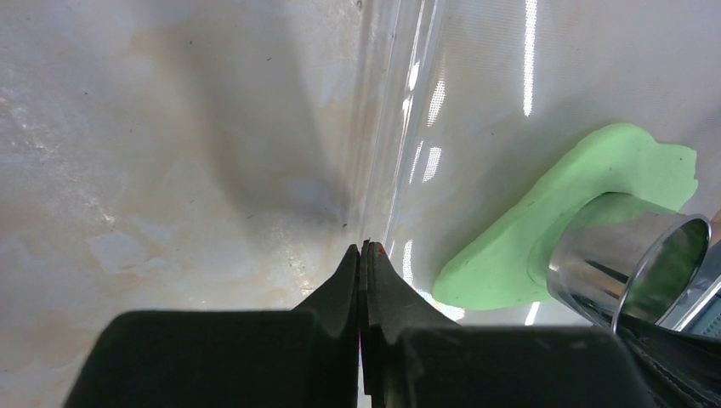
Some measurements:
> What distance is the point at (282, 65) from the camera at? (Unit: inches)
around 4.3 inches
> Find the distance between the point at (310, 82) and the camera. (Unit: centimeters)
around 11.5 centimeters
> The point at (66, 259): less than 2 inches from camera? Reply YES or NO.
NO
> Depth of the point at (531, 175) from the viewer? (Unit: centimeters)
around 20.1 centimeters
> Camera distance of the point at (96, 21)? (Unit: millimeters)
around 84 millimeters
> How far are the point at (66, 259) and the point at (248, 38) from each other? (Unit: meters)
around 0.088 meters
